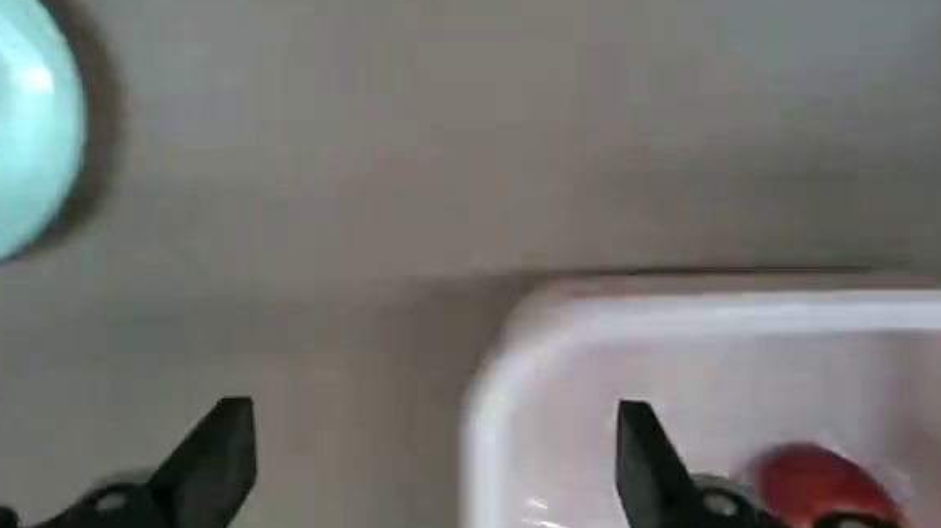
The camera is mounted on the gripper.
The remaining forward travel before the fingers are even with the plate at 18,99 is 22.7 centimeters.
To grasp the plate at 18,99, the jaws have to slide left.
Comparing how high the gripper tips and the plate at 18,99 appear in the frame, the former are lower.
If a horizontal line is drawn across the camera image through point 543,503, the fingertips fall above it.
